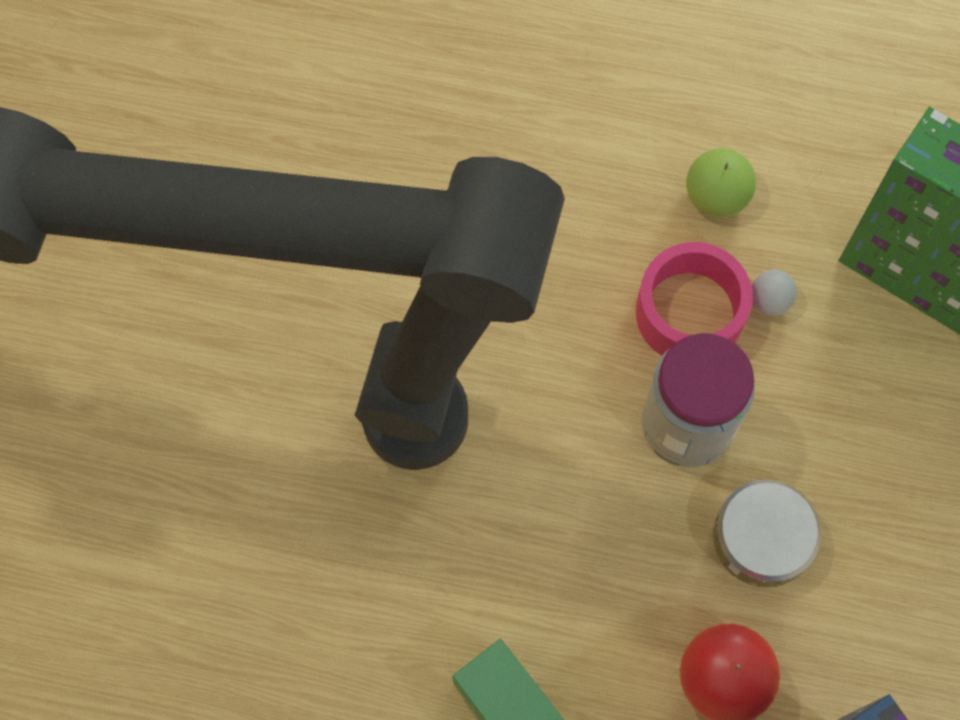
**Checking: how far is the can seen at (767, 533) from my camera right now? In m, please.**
I'd say 1.24m.

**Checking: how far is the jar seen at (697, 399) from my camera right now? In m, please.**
I'd say 1.18m.

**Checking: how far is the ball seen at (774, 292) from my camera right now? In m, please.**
I'd say 1.31m.

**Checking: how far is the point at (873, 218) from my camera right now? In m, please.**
I'd say 1.26m.

